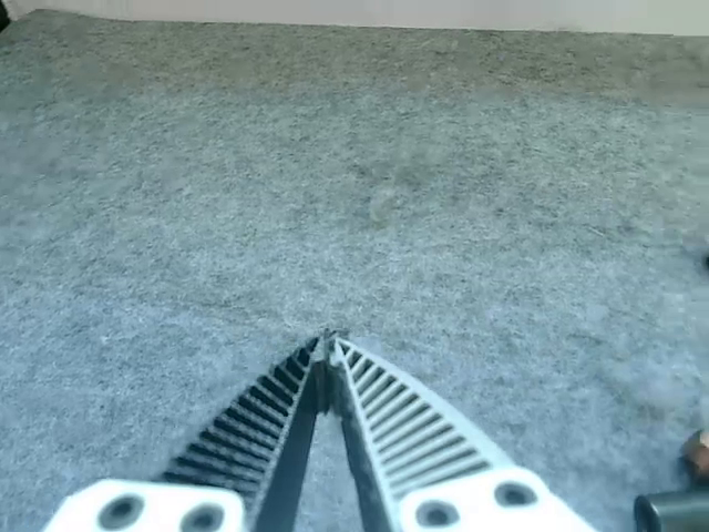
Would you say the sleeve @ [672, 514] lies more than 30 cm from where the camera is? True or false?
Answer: False
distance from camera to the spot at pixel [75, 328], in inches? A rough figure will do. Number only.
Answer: 10
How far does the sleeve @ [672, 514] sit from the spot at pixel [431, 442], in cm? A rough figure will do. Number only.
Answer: 13
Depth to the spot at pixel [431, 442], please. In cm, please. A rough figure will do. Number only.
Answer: 9
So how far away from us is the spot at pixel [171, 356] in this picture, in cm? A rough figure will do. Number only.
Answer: 24
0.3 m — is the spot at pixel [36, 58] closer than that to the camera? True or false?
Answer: False
